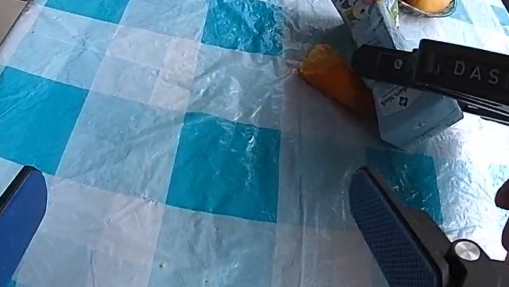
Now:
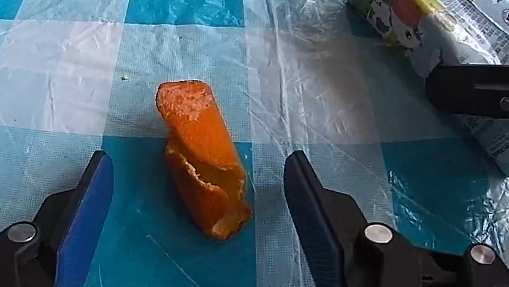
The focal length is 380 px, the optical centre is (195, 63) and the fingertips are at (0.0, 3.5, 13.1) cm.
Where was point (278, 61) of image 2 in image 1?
[301, 260]
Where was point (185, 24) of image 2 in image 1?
[222, 214]
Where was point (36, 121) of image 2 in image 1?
out of view
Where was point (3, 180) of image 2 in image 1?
out of view
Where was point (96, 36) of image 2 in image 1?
[137, 215]
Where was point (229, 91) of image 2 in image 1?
out of view
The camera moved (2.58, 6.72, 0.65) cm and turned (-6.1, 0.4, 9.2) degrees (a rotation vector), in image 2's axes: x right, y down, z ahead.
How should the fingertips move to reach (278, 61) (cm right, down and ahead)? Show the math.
Same point in image 1: (301, 260)
Lens distortion: too large to triangulate
Depth by eye ≈ 15.8 cm
Right of the camera = (x - centre x) × depth / focal length = (278 - 195) × 15.8 / 380 = 3.5 cm
Down from the camera = (y - centre y) × depth / focal length = (61 - 63) × 15.8 / 380 = -0.1 cm
From the fingertips = (right, down, depth) - fingertips = (3.5, -0.1, 15.8) - (0.0, 3.5, 13.1) = (3.5, -3.6, 2.7) cm
Would the fingertips close on that exact spot? no
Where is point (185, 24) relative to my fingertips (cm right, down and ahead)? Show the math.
Same point in image 1: (222, 214)
Lens distortion: small
Without the rotation = (222, 214) rotated by (6.1, -0.4, -9.2) degrees = (238, 163)
Disparity in y = 163 - 24 = 139 px
Pixels from centre = 163 - 63 = 100 px
Depth = (focal length × move down - pixels from centre × move ahead) / disparity = (380 × 6.72 - 100 × 0.65) / 139 = (2553.6 - 65) / 139 = 2488.6 / 139 = 17.9 cm
Right of the camera = (x - centre x) × depth / focal length = (185 - 195) × 17.9 / 380 = -0.5 cm
Down from the camera = (y - centre y) × depth / focal length = (24 - 63) × 17.9 / 380 = -1.8 cm
From the fingertips = (right, down, depth) - fingertips = (-0.5, -1.8, 17.9) - (0.0, 3.5, 13.1) = (-0.5, -5.3, 4.8) cm
Would the fingertips close on that exact spot? no
